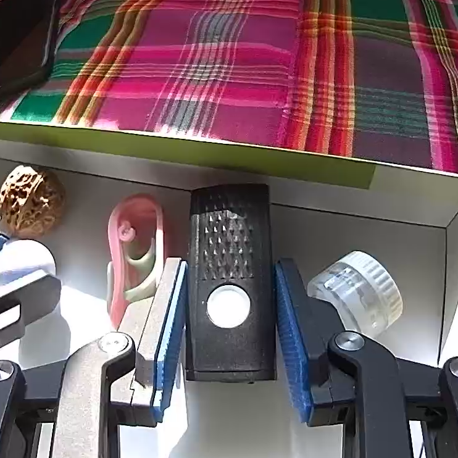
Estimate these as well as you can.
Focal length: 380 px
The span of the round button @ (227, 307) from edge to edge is 13 millimeters.
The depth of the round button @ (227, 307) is 108 millimeters.
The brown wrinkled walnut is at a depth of 141 millimeters.
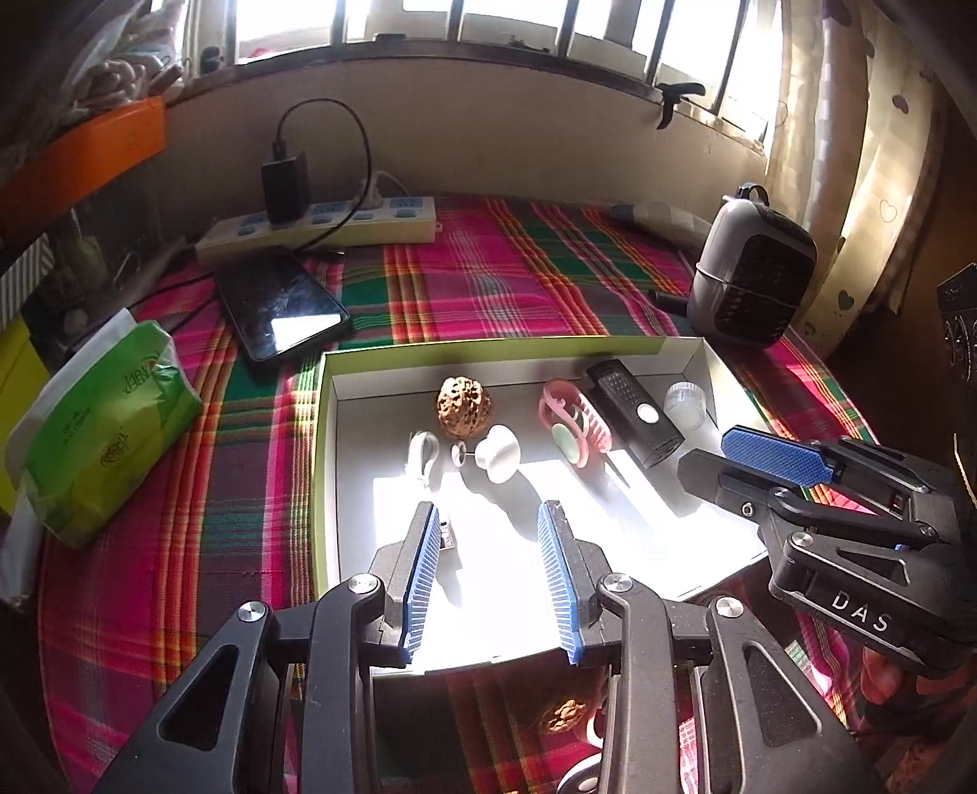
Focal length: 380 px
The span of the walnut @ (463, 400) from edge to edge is 27 millimeters.
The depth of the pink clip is 200 millimeters.
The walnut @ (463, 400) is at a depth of 174 millimeters.
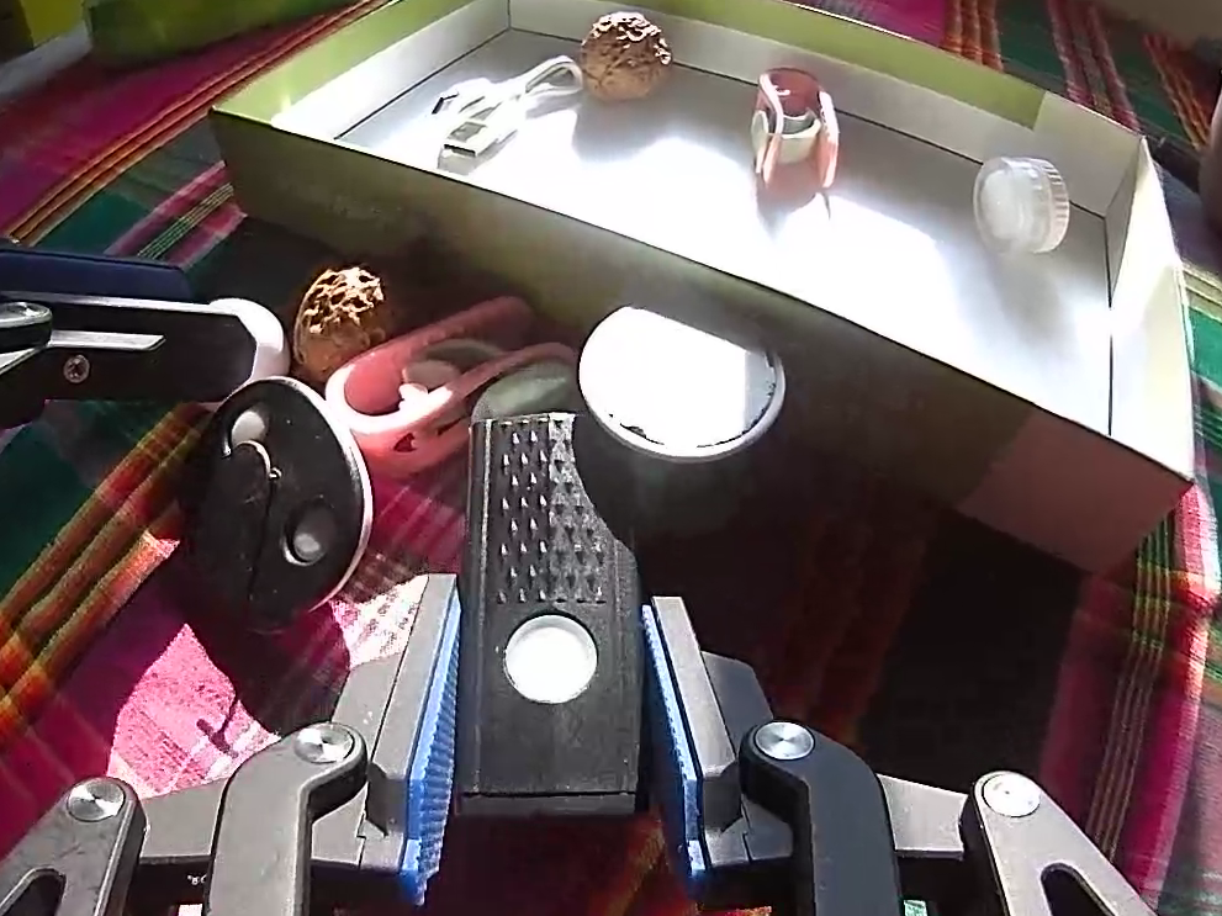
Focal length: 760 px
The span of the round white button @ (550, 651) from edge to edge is 13 millimeters.
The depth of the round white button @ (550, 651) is 102 millimeters.
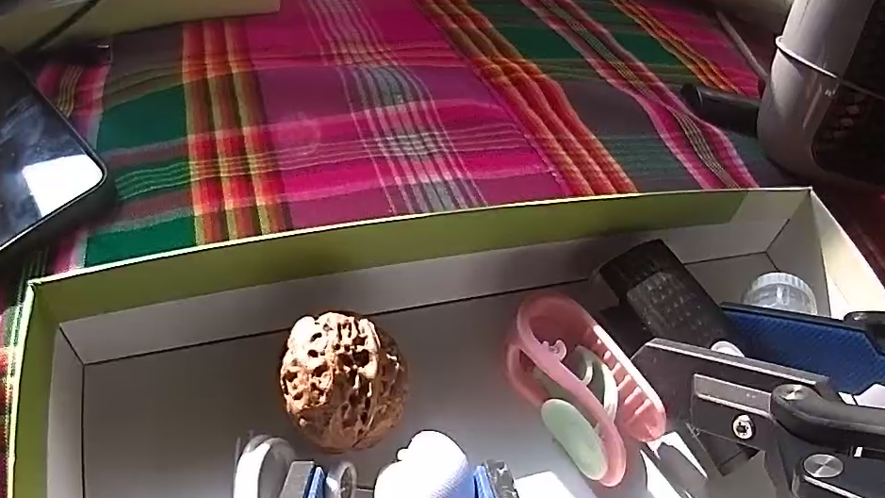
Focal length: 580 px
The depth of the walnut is 117 millimeters.
